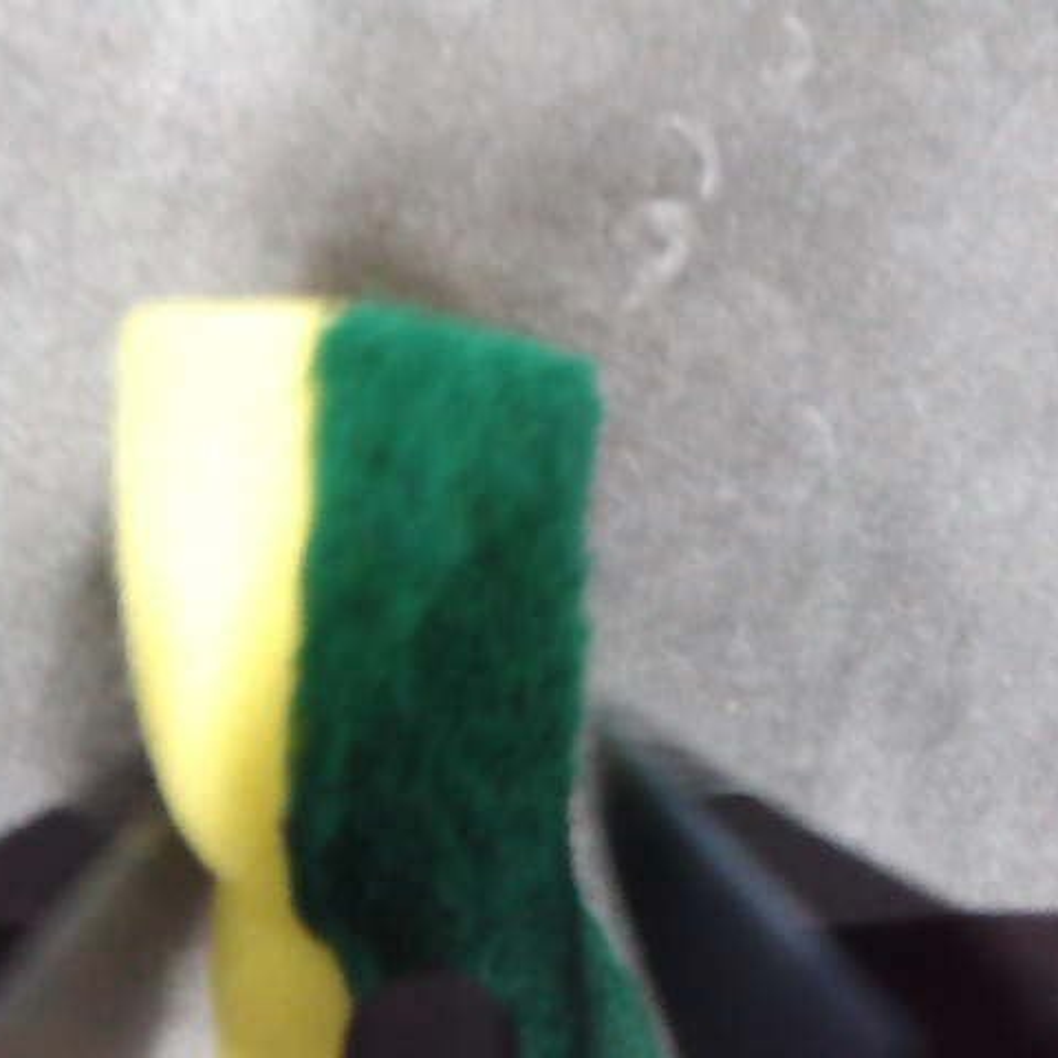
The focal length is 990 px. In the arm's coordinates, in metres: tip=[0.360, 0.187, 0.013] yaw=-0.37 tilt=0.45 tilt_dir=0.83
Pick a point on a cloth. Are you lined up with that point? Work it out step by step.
Cloth: at (351, 660)
Where the gripper would land: (413, 717)
Offset right in the image ≈ -0.013 m
Offset up in the image ≈ 0.011 m
Image right, in the arm's axes = (cos(yaw), sin(yaw)) = (cos(-0.37), sin(-0.37)) = (0.932, -0.362)
Image up, in the arm's axes = (-sin(yaw), cos(yaw)) = (0.362, 0.932)
Move = offset right · image right + offset up · image up = -0.013 · (0.932, -0.362) + 0.011 · (0.362, 0.932) = (-0.008, 0.015) m
New position = tip + move = (0.360, 0.187) + (-0.008, 0.015) = (0.352, 0.202) m
Distance to move = √((-0.008)² + 0.015²) = 0.017 m
Lined up (within 0.02 m)? 0.017 < 0.02, so yes
